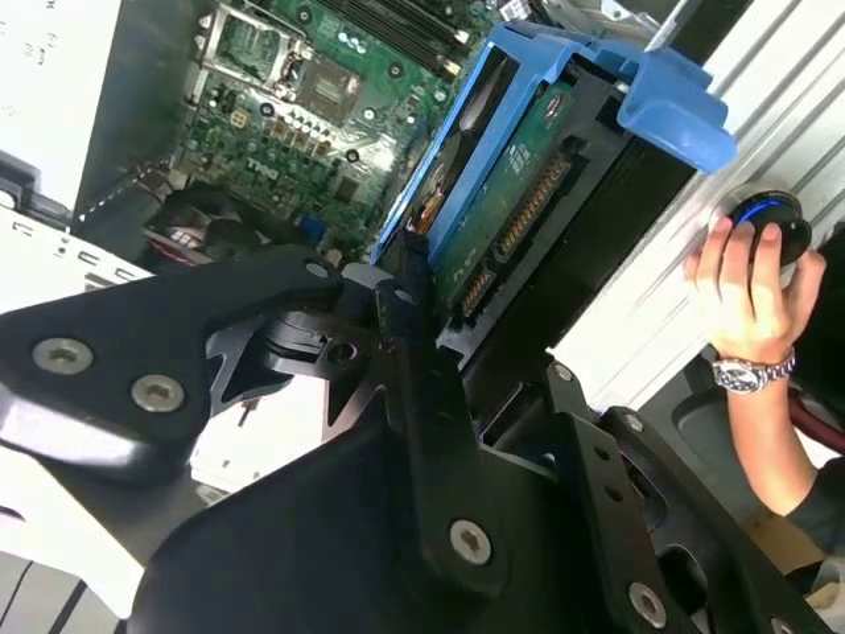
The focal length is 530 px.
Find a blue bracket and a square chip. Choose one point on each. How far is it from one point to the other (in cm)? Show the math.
Blue bracket: pixel (670, 111), depth ~ 9.3 cm
Square chip: pixel (330, 86), depth ~ 39.9 cm
Offset across the image ~ 17.9 cm
Depth offset = 39.9 - 9.3 = 30.6 cm
Total distance = sqrt(offset across the image**2 + depth offset**2) = sqrt(17.9**2 + 30.6**2) = 35.5 cm
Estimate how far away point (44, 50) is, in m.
0.26
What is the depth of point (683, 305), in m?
0.52
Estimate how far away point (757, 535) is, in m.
1.99
